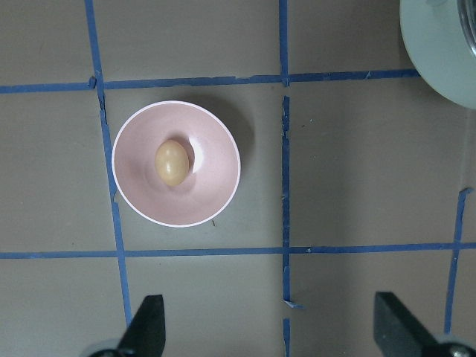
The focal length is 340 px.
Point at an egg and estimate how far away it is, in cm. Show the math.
Position in the image: (172, 163)
Opposite edges: (158, 149), (186, 176)
Span in pixels = √((186 - 158)² + (176 - 149)²) = 39 px
True span ≈ 4.9 cm
Distance from the camera = focal length · true span / span in pixels = 340 · 4.9 / 39 = 42.7 cm
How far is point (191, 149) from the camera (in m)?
0.45
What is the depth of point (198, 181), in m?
0.46
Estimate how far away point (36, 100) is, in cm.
45.1
